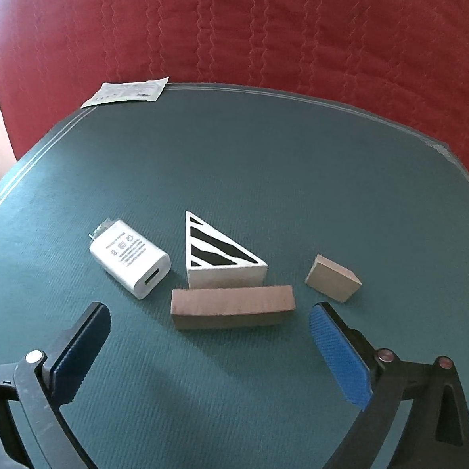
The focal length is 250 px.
closer: the long wooden block near [233, 306] or the paper sachet near [127, 93] = The long wooden block.
object width the white USB charger near [131, 258] = 3 centimetres.
distance the long wooden block near [233, 306] to the small wooden block near [333, 278] = 6 centimetres.
